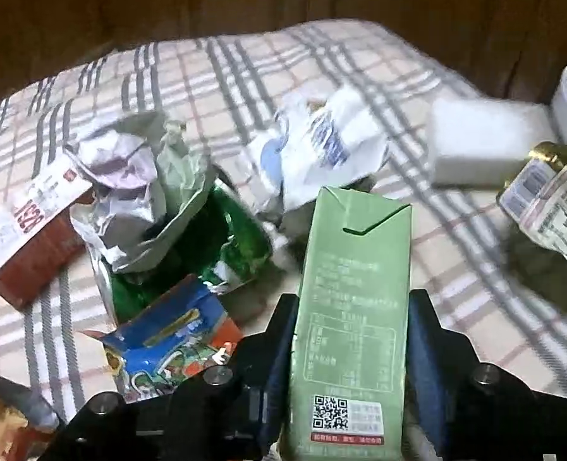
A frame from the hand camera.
- the green foil bag @ (217, 243) depth value: 15.3 centimetres
- Distance (the light green drink carton @ (353, 294), the green foil bag @ (217, 243)): 6.4 centimetres
- the red box @ (33, 231) depth (from camera): 17.6 centimetres
- depth at the plaid cloth @ (432, 243): 18.8 centimetres
